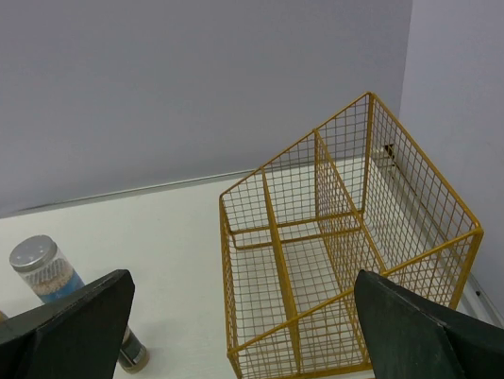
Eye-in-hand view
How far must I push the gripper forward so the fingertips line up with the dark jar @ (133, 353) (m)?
0.105 m
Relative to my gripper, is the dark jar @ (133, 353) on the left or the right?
Left
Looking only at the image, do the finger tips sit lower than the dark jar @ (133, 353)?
No
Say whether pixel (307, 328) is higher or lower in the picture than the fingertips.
Lower
